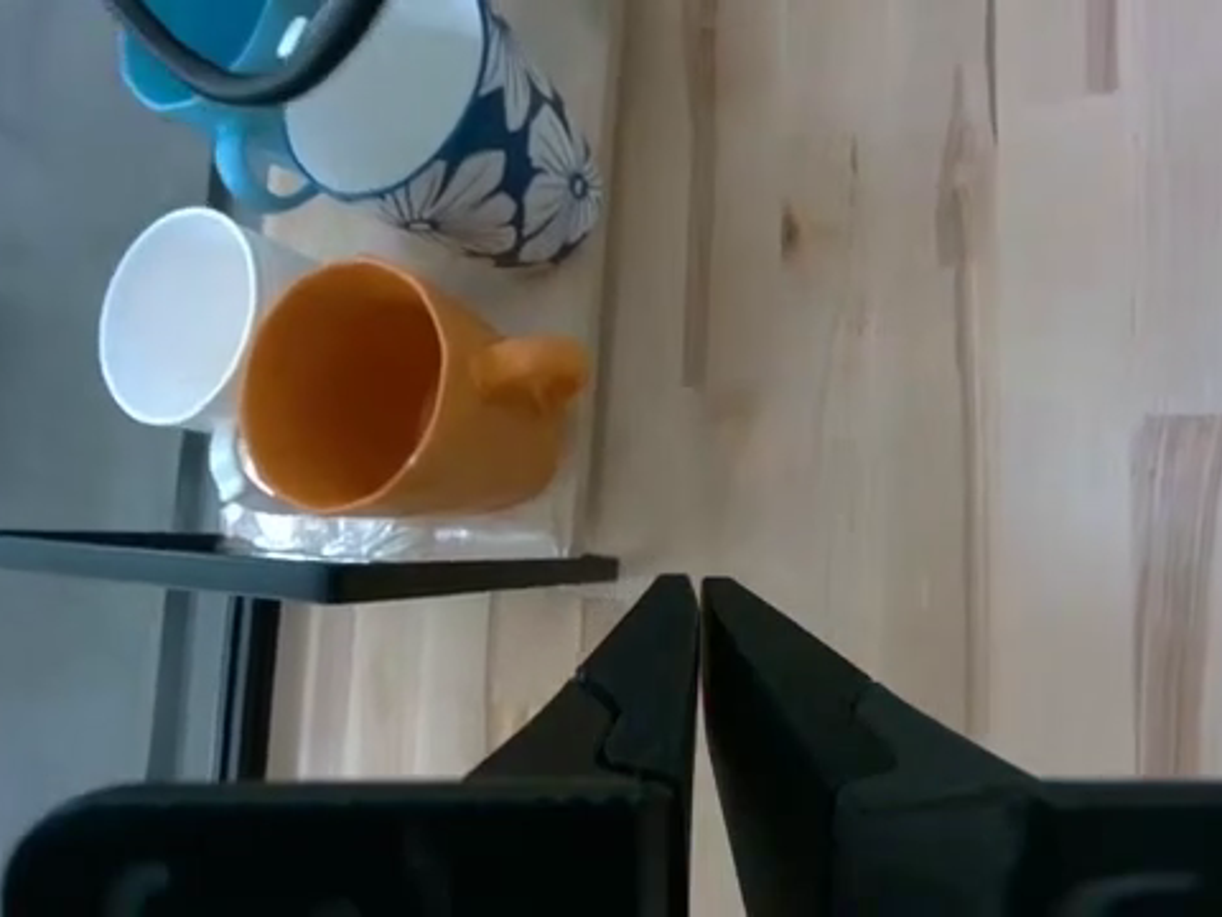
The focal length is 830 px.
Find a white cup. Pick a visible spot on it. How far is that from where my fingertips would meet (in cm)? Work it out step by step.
Where the fingertips would meet: at (697, 610), depth ≈ 11.0 cm
White cup: at (182, 312), depth ≈ 31.7 cm
Forward = object depth − fingertip depth = 31.7 − 11.0 = 20.7 cm
Right of the fingertips ≈ -18.0 cm
Down from the fingertips ≈ -7.9 cm
Distance = √(forward² + right² + down²) = √(20.7² + (-18.0)² + (-7.9)²) = 28.5 cm
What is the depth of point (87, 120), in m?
2.016
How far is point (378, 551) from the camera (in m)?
0.374
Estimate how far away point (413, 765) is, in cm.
40.8
